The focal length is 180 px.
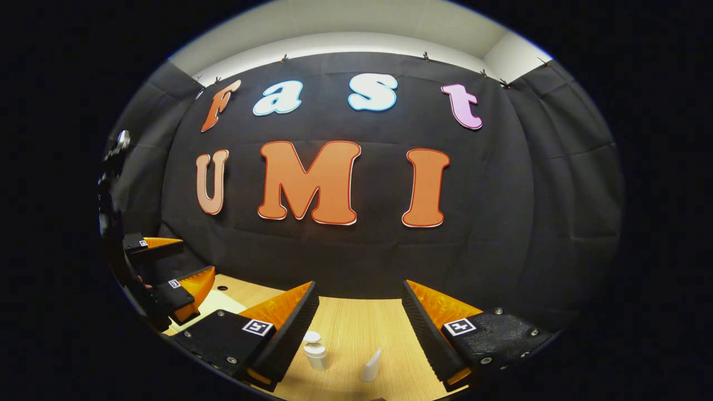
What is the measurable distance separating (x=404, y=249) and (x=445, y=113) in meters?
0.599

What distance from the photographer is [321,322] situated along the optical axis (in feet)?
1.524

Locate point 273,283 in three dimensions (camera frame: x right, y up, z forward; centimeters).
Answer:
(-35.4, -36.3, 62.6)

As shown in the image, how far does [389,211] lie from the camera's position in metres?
0.569

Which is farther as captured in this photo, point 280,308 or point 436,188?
point 436,188

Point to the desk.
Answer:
(356, 328)

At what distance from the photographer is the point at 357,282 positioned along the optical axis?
2.020ft

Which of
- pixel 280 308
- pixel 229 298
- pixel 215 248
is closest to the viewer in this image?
pixel 280 308

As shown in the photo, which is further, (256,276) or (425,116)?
(256,276)

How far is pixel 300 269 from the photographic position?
0.607 m

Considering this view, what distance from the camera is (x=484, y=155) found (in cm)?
55.8

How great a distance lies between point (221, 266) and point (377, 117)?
37.21 inches

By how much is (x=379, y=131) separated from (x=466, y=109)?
0.415m

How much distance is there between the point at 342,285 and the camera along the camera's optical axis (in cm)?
62.0

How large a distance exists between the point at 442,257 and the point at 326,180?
518mm

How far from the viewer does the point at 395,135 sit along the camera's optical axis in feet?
1.797

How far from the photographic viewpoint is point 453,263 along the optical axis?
0.601 metres

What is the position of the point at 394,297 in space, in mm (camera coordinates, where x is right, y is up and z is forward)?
(145, -412, 631)
